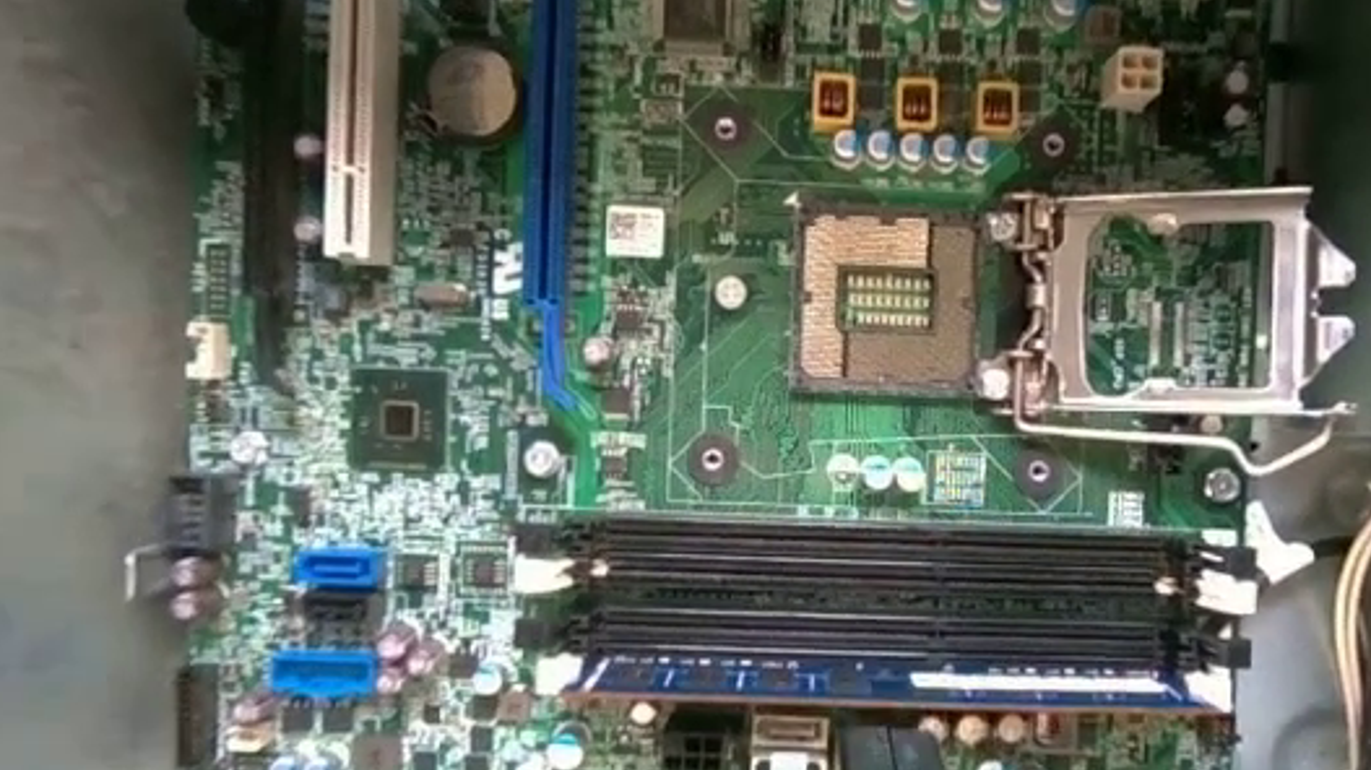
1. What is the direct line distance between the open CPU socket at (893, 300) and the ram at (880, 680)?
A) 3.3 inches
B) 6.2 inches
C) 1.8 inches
A
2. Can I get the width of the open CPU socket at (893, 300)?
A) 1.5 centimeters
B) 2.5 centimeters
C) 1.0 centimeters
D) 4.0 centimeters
D
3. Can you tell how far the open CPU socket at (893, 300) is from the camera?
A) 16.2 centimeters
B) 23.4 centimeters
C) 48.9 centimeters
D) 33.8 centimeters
B
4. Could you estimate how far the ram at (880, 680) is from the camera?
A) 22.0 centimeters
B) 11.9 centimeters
A
